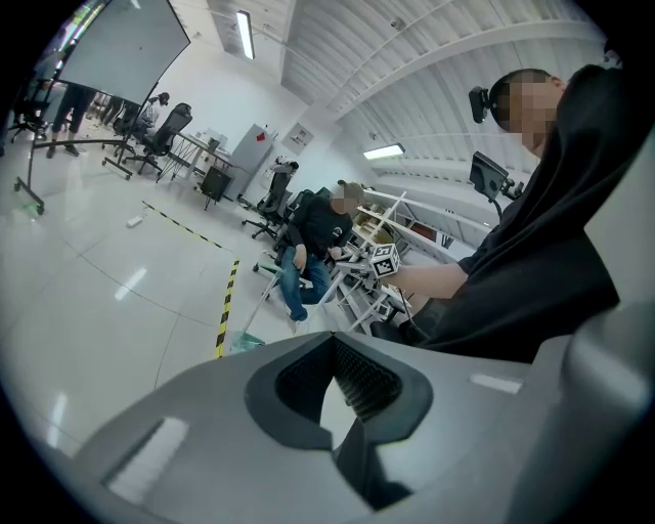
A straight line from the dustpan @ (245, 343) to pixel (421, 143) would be 3.5 m long.
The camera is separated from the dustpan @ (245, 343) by 0.8 m.
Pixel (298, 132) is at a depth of 2.8 m.
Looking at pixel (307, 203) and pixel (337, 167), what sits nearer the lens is pixel (307, 203).
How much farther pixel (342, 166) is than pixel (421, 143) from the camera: 1.4 m.
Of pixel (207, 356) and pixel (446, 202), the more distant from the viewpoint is pixel (446, 202).
